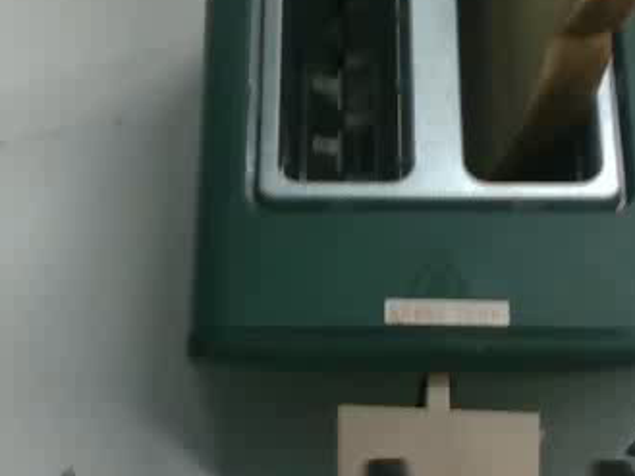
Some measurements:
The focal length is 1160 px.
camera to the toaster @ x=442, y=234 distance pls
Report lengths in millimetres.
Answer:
297 mm
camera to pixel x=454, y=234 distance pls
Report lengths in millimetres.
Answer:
297 mm
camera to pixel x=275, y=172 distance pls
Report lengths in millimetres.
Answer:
304 mm
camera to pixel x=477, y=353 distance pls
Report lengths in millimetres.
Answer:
286 mm
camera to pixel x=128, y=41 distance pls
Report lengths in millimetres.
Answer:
517 mm
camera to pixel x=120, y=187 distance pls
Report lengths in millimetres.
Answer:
485 mm
